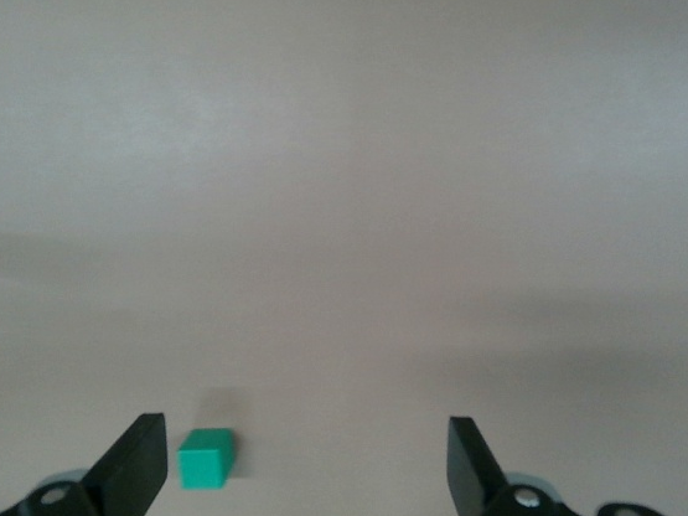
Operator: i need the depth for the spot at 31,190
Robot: 550 mm
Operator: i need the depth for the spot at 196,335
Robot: 569 mm
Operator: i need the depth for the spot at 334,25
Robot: 509 mm
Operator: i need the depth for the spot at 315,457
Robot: 586 mm
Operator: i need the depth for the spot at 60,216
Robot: 553 mm
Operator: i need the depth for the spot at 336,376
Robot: 570 mm
